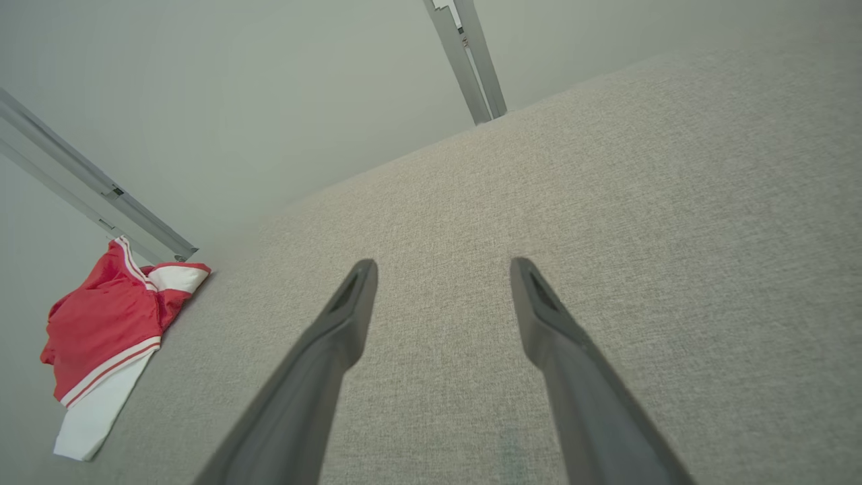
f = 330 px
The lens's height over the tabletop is 18.6 cm.
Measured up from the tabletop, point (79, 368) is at 2.7 cm.
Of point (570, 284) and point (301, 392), point (301, 392) is higher.
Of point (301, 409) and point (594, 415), point (301, 409) is higher.
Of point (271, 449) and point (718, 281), point (718, 281) is lower.
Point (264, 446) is 14.1 cm above the tabletop.
